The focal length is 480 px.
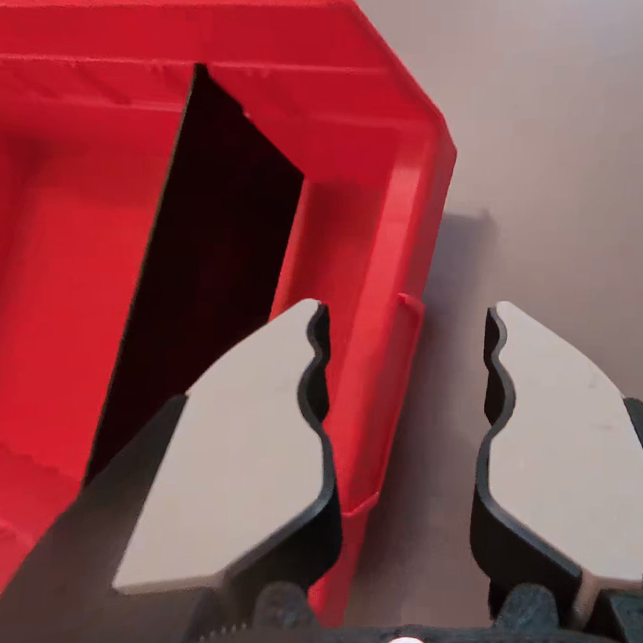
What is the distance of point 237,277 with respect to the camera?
8.36 inches

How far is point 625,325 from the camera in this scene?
0.168 metres

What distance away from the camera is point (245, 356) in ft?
0.350

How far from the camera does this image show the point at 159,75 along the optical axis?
0.651 feet

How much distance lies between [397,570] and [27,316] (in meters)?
0.266

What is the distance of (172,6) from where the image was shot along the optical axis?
156 mm

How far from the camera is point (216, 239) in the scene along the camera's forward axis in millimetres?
198

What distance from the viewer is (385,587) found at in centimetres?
20.0

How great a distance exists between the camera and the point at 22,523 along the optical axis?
0.242m

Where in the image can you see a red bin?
(381, 164)

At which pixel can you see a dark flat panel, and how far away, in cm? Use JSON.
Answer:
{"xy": [208, 263], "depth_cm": 19.7}

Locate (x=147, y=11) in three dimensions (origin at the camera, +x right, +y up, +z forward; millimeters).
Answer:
(-50, 94, 164)

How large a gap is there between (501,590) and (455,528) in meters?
0.028

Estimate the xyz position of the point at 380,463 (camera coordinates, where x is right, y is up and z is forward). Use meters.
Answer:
(0.024, -0.054, 0.178)
